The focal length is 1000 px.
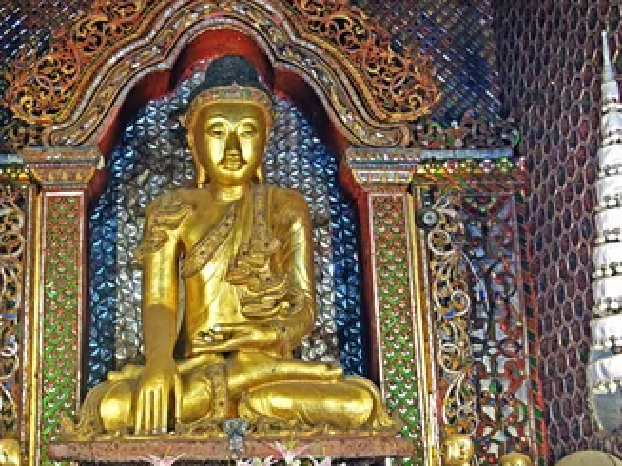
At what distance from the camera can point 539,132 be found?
226 inches

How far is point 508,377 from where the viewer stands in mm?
5664

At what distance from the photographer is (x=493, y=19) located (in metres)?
6.52

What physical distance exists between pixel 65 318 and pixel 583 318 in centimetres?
265

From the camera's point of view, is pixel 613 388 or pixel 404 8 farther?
pixel 404 8

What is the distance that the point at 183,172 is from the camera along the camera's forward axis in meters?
6.23

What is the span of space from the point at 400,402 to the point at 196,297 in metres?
1.23

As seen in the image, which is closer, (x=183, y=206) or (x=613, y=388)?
(x=613, y=388)

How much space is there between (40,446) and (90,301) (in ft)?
3.25

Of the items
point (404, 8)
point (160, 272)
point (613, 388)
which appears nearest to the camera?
point (613, 388)

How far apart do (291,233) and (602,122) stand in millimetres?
1765

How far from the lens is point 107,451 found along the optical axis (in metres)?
4.54

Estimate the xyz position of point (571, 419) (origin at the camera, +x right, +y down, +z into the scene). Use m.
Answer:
(1.32, 0.95, 5.26)

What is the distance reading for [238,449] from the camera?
4.57 meters

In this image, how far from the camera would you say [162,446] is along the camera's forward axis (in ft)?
15.0

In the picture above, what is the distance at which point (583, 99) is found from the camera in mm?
5199

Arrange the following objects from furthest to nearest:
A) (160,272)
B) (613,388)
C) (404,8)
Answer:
(404,8) > (160,272) > (613,388)

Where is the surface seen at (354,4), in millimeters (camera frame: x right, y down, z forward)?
(267, -1416, 6298)

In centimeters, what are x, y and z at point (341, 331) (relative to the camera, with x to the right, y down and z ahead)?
(18, 58, 592)

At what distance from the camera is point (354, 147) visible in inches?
222

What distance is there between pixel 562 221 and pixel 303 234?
137 centimetres

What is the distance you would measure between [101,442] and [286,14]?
2677 millimetres

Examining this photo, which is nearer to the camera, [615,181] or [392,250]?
[615,181]
